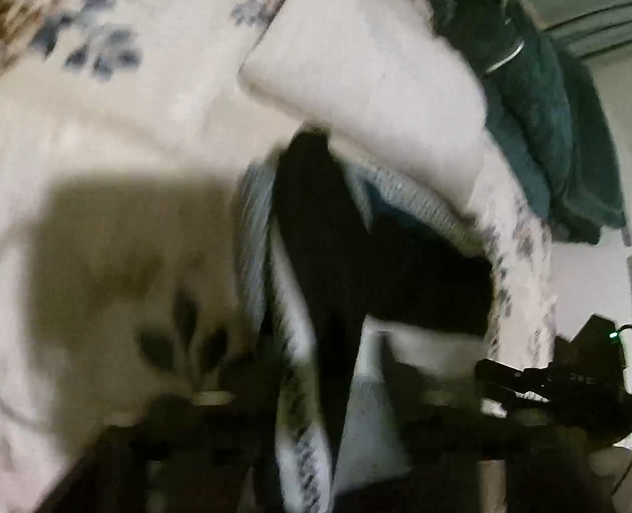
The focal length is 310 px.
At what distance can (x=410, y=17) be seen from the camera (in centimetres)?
39.6

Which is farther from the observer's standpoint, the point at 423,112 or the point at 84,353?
the point at 423,112

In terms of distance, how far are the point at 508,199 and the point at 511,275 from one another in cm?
16.2

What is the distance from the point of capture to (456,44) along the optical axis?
42.7 centimetres

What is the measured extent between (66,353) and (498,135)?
0.69 m

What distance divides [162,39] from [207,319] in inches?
6.67

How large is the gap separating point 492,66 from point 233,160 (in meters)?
0.54

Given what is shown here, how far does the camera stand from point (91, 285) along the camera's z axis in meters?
0.11

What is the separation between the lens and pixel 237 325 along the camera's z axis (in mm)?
149

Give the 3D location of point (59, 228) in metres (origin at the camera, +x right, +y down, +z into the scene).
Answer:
(-0.111, -0.012, 0.099)

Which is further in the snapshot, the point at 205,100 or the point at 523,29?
the point at 523,29

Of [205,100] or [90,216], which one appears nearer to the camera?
[90,216]

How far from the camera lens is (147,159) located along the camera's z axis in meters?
0.13

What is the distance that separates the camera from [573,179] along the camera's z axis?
55.8 centimetres

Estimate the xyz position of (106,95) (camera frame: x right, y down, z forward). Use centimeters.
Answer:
(-10.8, -8.2, 11.6)

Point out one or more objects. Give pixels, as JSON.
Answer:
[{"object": "floral bedspread", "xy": [69, 118]}, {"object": "black-and-white knitted garment", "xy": [321, 269]}]

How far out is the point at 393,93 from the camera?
21.4 centimetres

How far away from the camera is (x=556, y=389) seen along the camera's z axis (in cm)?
14.5
